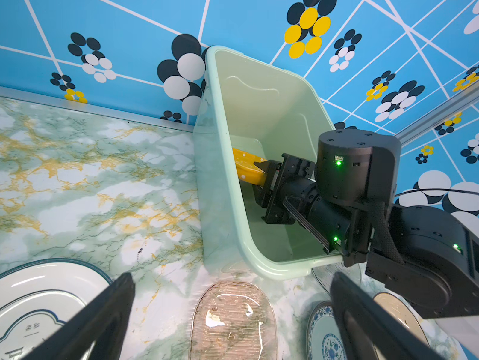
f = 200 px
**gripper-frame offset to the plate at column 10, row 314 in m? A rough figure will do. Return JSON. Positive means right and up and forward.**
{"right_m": -0.26, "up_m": -0.16, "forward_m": 0.08}

